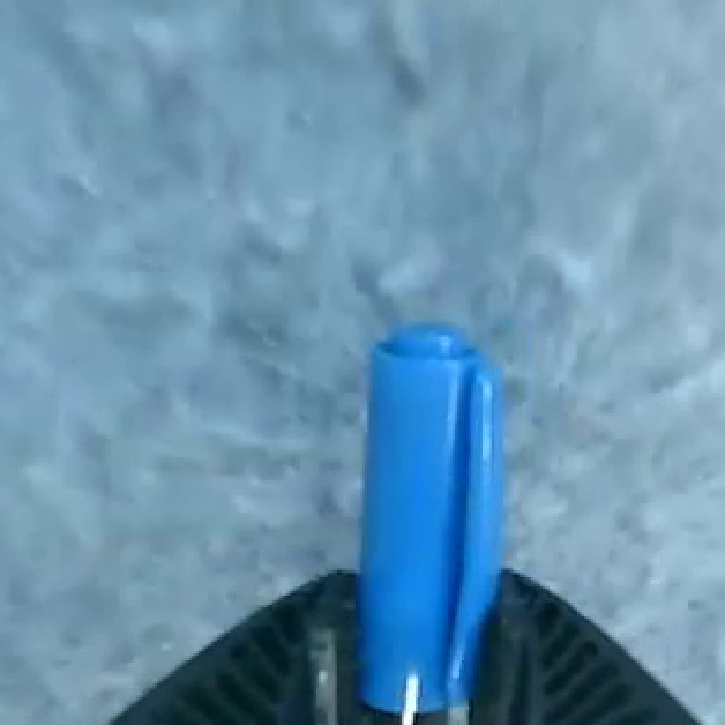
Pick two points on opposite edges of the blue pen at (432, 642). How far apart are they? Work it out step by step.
Actual span ≈ 1.4 cm
Opposite edges: (361, 639), (478, 645)
Span in the image = √((478 − 361)² + (645 − 639)²) = 117 px
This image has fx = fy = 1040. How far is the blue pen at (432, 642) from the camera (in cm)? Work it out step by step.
Distance = focal length × actual span ÷ span in the image = 1040 × 1.4 ÷ 117 = 12.4 cm
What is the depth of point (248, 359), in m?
0.13
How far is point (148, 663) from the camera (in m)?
0.14
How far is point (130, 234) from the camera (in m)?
0.13
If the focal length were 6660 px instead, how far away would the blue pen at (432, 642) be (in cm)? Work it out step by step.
Distance = focal length × actual span ÷ span in the image = 6660 × 1.4 ÷ 117 = 79.7 cm
